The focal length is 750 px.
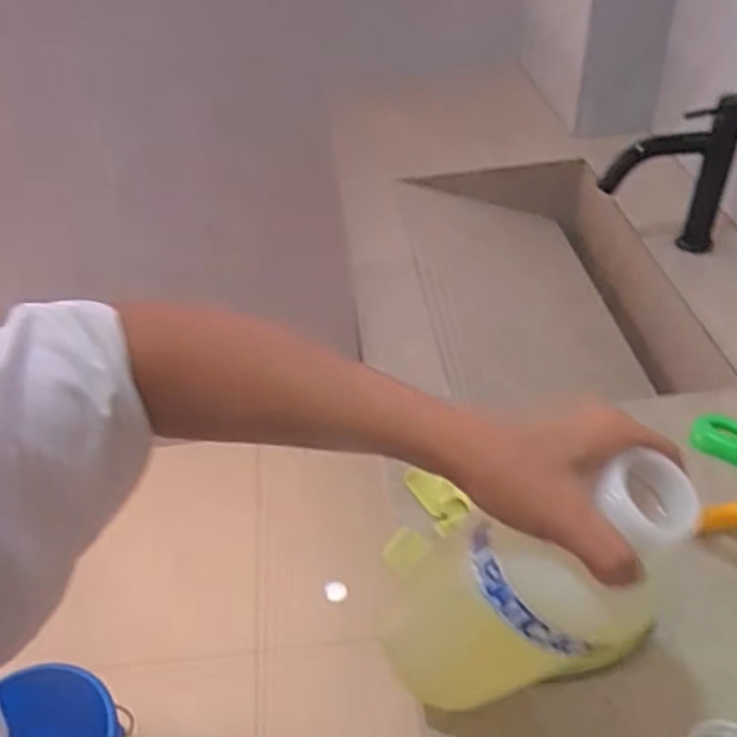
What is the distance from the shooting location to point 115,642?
148.9cm

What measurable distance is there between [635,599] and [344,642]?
3.356 ft

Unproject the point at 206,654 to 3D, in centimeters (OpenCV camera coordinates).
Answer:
(-32.2, 56.8, 147.4)

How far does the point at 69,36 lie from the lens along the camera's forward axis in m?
1.08

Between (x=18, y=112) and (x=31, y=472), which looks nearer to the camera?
(x=31, y=472)

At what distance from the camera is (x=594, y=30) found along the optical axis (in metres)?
1.07

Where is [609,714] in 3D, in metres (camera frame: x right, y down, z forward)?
(0.154, 0.221, 0.483)

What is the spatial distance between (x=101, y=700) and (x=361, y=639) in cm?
49.1

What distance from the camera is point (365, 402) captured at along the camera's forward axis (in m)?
0.36

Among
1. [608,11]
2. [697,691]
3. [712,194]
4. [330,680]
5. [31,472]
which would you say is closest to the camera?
[31,472]

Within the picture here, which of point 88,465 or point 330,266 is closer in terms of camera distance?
point 88,465

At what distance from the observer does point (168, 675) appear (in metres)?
1.46

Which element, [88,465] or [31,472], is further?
[88,465]

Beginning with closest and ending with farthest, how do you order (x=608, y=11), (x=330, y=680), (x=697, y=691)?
(x=697, y=691) → (x=608, y=11) → (x=330, y=680)

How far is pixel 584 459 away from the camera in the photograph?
33.7 centimetres

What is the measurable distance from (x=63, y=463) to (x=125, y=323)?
0.09 m

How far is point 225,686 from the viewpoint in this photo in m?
1.44

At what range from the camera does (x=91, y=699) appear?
115.8cm

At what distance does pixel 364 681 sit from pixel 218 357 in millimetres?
1185

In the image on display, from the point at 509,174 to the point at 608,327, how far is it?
0.30m

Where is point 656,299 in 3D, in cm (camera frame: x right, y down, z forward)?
(34.0, -8.1, 91.1)

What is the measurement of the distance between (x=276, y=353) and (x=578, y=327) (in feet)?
1.94

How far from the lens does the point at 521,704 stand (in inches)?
19.12
